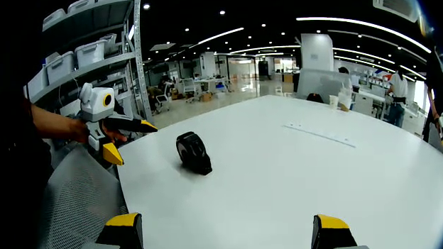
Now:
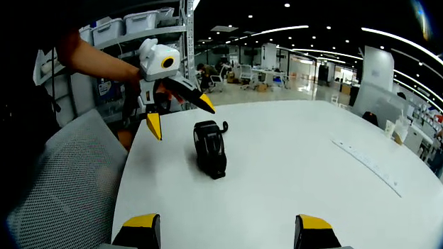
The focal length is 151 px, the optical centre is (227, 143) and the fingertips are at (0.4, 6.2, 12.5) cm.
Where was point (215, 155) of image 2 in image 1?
[200, 156]
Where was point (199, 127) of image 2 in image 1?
[183, 138]
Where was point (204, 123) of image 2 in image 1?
[186, 135]
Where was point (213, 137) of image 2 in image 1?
[197, 142]
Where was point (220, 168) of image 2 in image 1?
[207, 165]
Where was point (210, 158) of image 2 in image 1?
[198, 159]
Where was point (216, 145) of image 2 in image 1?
[201, 148]
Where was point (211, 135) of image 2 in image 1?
[195, 142]
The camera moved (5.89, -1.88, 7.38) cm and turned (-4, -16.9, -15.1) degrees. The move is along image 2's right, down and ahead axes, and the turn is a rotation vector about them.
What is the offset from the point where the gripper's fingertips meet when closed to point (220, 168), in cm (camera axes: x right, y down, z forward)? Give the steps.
Match in image 1: (207, 165)
Lens distortion: small
With the camera's turn undone = (207, 165) rotated by (4, 16.9, 15.1) degrees = (248, 154)
Shift in x = 248 − 220 = 28 px
Pixels from centre = 248 − 227 = 21 px
Depth = (focal length × move right − pixels from centre × move ahead) ÷ shift = (151 × 5.89 − 21 × 7.38) ÷ 28 = (889.39 − 154.98) ÷ 28 = 734.41 ÷ 28 = 26.2 cm
Right of the camera = (x − centre x) × depth ÷ focal length = (220 − 227) × 26.2 ÷ 151 = -1.2 cm
Down from the camera = (y − centre y) × depth ÷ focal length = (168 − 143) × 26.2 ÷ 151 = 4.3 cm
From the fingertips = (right, down, depth) − fingertips = (-1.2, 4.3, 26.2) − (0.4, 6.2, 12.5) = (-1.6, -1.9, 13.7) cm
Is that point where the fingertips would close? no
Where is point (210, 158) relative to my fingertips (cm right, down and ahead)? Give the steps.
Match in image 1: (198, 159)
Lens distortion: small
With the camera's turn undone = (198, 159) rotated by (4, 16.9, 15.1) degrees = (241, 146)
Shift in x = 241 − 210 = 31 px
Pixels from centre = 241 − 227 = 14 px
Depth = (focal length × move right − pixels from centre × move ahead) ÷ shift = (151 × 5.89 − 14 × 7.38) ÷ 31 = (889.39 − 103.32) ÷ 31 = 786.07 ÷ 31 = 25.4 cm
Right of the camera = (x − centre x) × depth ÷ focal length = (210 − 227) × 25.4 ÷ 151 = -2.9 cm
Down from the camera = (y − centre y) × depth ÷ focal length = (158 − 143) × 25.4 ÷ 151 = 2.5 cm
From the fingertips = (right, down, depth) − fingertips = (-2.9, 2.5, 25.4) − (0.4, 6.2, 12.5) = (-3.3, -3.7, 12.9) cm
Is that point where the fingertips would close? no
